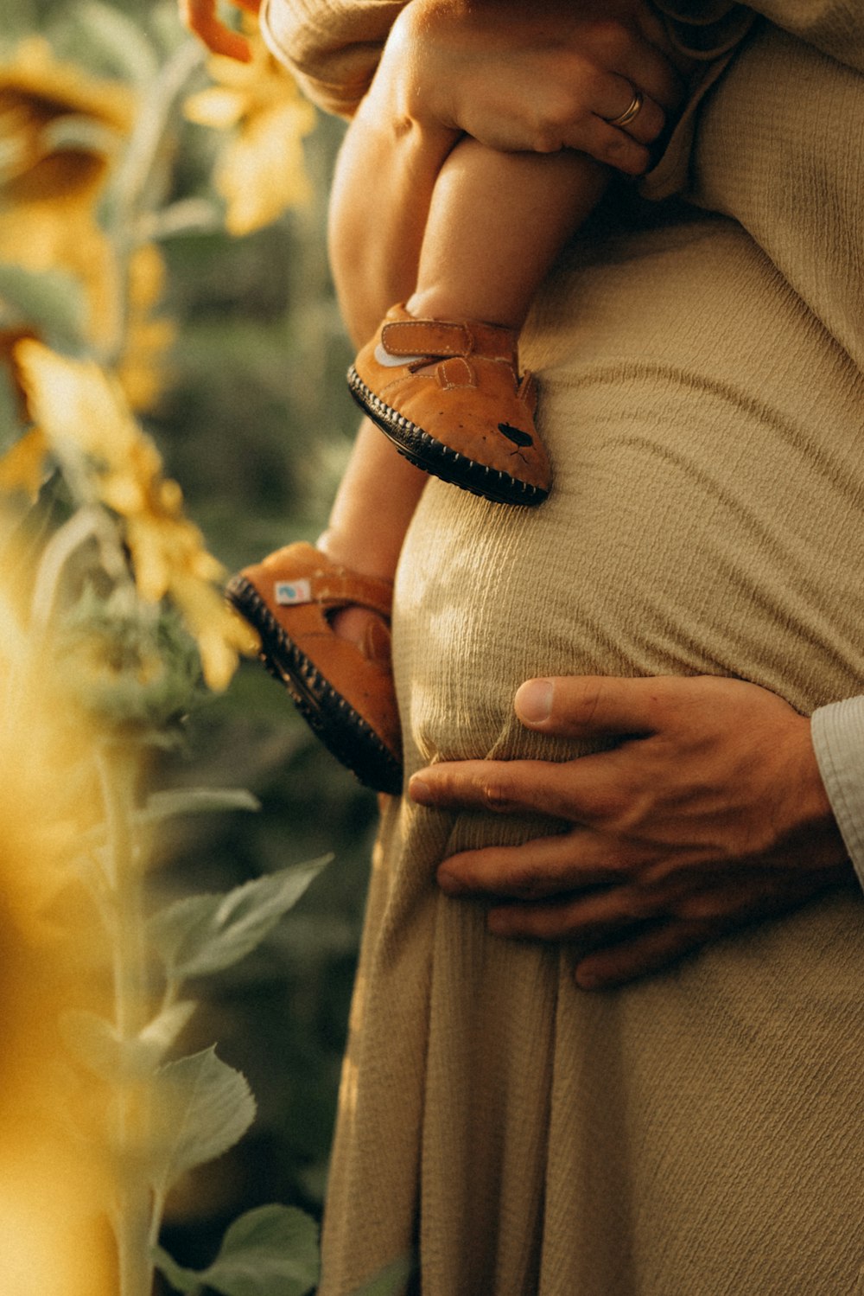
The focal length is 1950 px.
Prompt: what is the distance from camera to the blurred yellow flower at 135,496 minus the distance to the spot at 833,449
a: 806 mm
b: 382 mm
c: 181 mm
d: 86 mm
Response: c

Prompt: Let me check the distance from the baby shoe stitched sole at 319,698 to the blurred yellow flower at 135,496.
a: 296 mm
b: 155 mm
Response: b

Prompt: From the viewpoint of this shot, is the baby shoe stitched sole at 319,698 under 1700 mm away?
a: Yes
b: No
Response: a

